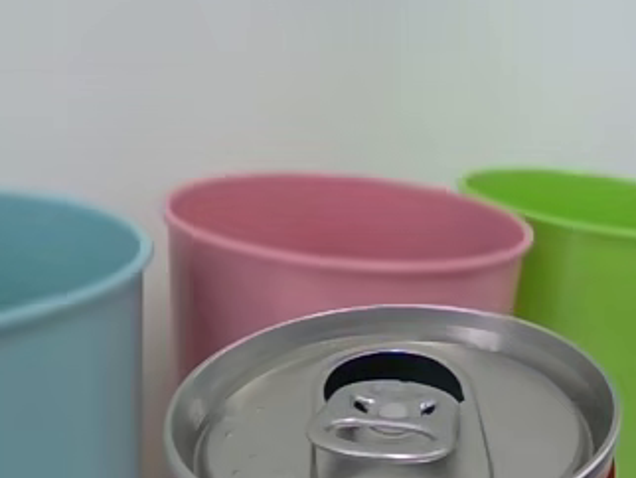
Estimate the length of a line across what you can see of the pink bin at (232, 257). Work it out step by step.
Real size ≈ 15.9 cm
Opposite edges: (172, 282), (511, 214)
Apparent size = √((511 - 172)² + (282 - 214)²) = 346 px
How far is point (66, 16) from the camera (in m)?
0.39
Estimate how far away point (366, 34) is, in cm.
47.9
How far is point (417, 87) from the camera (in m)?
0.51
